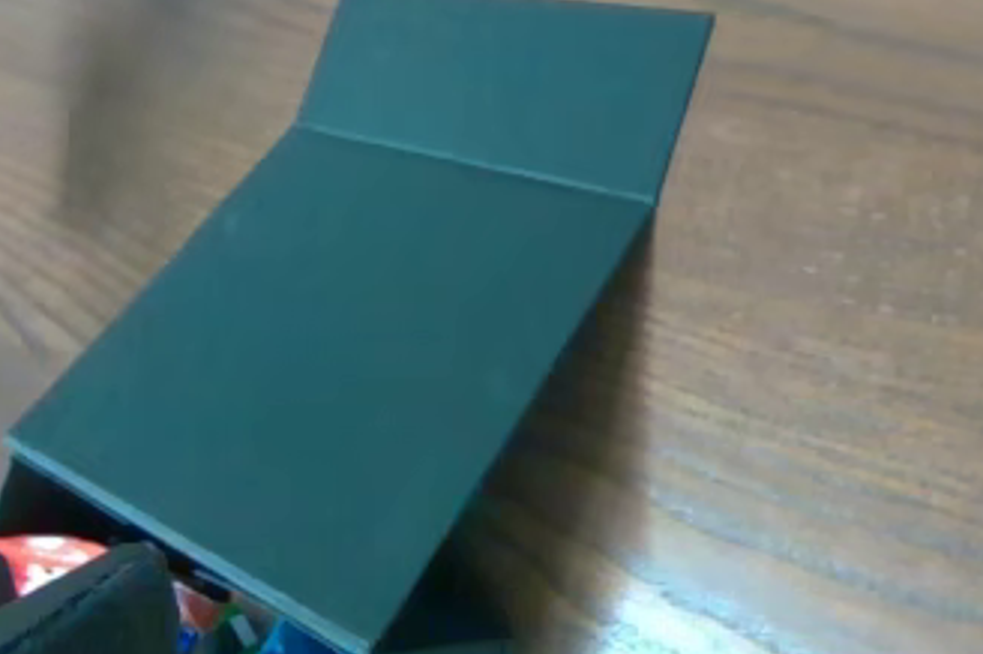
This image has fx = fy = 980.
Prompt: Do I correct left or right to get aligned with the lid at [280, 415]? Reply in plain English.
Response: To line up with the lid at [280, 415], the gripper must shift left.

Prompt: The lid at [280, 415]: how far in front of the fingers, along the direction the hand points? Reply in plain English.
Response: Along where the gripper points, the separation between its tips and the lid at [280, 415] is 22.2cm.

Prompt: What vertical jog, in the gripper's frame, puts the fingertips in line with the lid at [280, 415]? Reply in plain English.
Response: The up/down offset of the lid at [280, 415] from the tool axis, in the gripper frame, is 12.4cm down.

